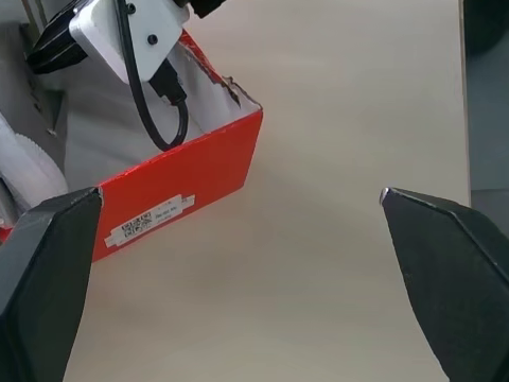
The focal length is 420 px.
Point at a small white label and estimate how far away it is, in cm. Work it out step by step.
Pixel: (147, 222)
Opposite edges: (105, 243), (194, 196)
Span in the image = √((194 - 105)² + (243 - 196)²) = 101 px
Physical span ≈ 6.2 cm
Depth = focal length · physical span / span in the image = 420 · 6.2 / 101 = 25.8 cm
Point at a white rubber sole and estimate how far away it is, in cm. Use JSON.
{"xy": [19, 153], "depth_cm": 22.8}
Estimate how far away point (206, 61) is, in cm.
25.7
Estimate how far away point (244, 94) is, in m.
0.238
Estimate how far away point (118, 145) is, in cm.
30.6
